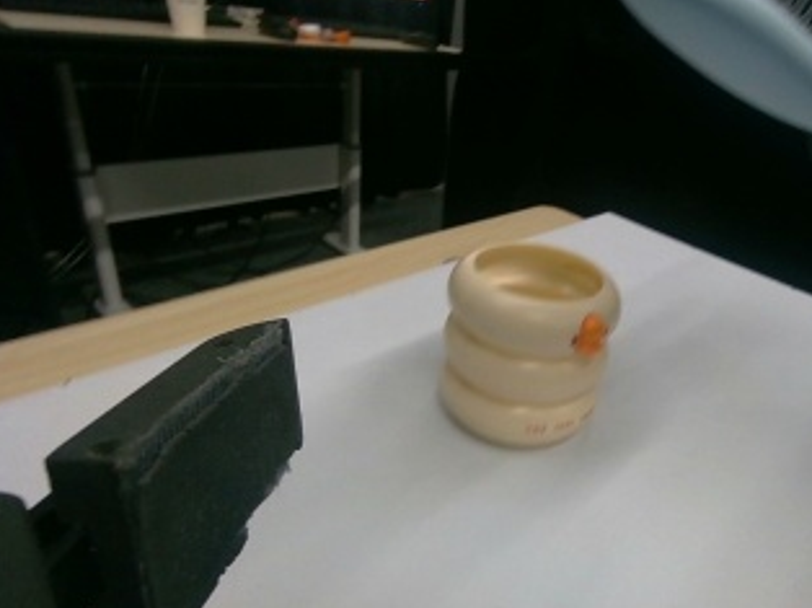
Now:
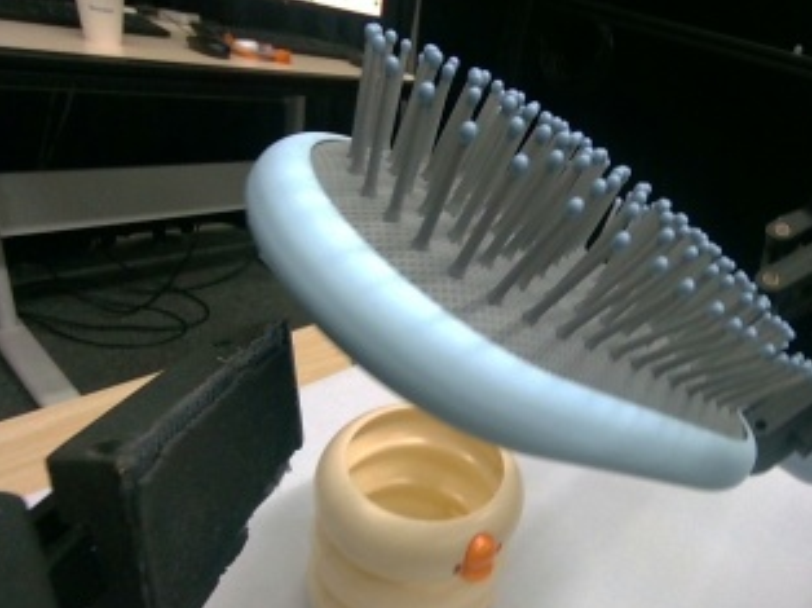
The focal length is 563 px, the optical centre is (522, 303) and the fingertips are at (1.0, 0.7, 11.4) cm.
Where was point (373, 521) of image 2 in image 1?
[503, 302]
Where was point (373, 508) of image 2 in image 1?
[502, 295]
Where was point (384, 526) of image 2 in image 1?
[512, 305]
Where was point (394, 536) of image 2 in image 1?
[522, 312]
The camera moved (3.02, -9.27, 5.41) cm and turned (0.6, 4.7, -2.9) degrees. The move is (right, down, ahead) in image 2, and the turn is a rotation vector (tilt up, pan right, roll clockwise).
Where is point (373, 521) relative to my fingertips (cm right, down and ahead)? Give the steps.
Same point in image 1: (503, 302)
Lens distortion: small
Without the rotation = (503, 302) rotated by (-0.6, -4.7, 2.9) degrees = (456, 306)
Parallax in y = 306 − 521 = -215 px
Pixels from centre = 306 − 303 = 3 px
Depth = (focal length × move down − pixels from centre × move ahead) ÷ parallax = (563 × (-9.27) − 3 × 5.41) ÷ (-215) = (-5219.01 − 16.23) ÷ (-215) = -5235.24 ÷ (-215) = 24.3 cm
Right of the camera = (x − centre x) × depth ÷ focal length = (373 − 522) × 24.3 ÷ 563 = -6.4 cm
Down from the camera = (y − centre y) × depth ÷ focal length = (521 − 303) × 24.3 ÷ 563 = 9.4 cm
From the fingertips = (right, down, depth) − fingertips = (-6.4, 9.4, 24.3) − (1.0, 0.7, 11.4) = (-7.4, 8.7, 12.9) cm
Between the fingers? no
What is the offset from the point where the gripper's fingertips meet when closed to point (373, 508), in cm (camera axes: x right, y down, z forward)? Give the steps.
Same point in image 1: (502, 295)
Lens distortion: small
Without the rotation = (502, 295) rotated by (-0.6, -4.7, 2.9) degrees = (456, 299)
Parallax in y = 299 − 508 = -209 px
Pixels from centre = 299 − 303 = -4 px
Depth = (focal length × move down − pixels from centre × move ahead) ÷ parallax = (563 × (-9.27) − (-4) × 5.41) ÷ (-209) = (-5219.01 − (-21.64)) ÷ (-209) = -5197.37 ÷ (-209) = 24.9 cm
Right of the camera = (x − centre x) × depth ÷ focal length = (373 − 522) × 24.9 ÷ 563 = -6.6 cm
Down from the camera = (y − centre y) × depth ÷ focal length = (508 − 303) × 24.9 ÷ 563 = 9.1 cm
From the fingertips = (right, down, depth) − fingertips = (-6.6, 9.1, 24.9) − (1.0, 0.7, 11.4) = (-7.6, 8.4, 13.5) cm
Between the fingers? no
